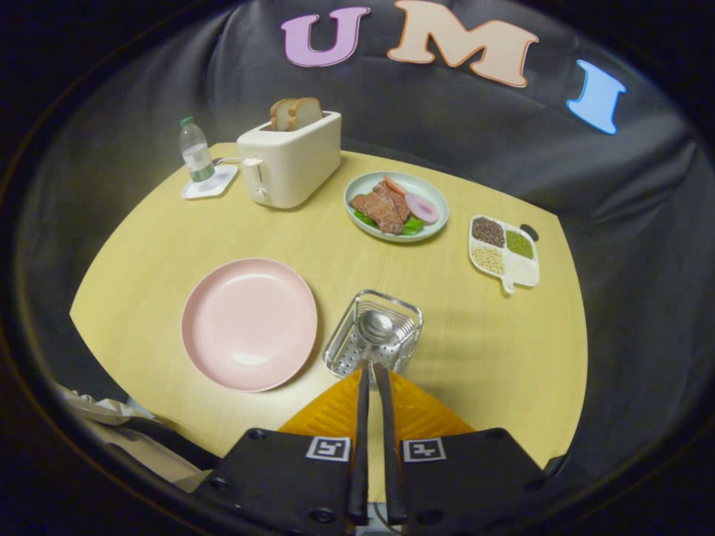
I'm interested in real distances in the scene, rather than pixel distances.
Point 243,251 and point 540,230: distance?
Approximately 63.4 centimetres
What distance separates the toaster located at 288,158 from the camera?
Approximately 34.7 centimetres
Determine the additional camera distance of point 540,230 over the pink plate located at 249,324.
Approximately 14.0 centimetres
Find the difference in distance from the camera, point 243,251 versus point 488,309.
Approximately 5.4 centimetres
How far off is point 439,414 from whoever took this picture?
Approximately 8.1 centimetres
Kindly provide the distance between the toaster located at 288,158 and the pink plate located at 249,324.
Approximately 29.4 centimetres
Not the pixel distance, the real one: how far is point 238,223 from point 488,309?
Approximately 47.8 centimetres
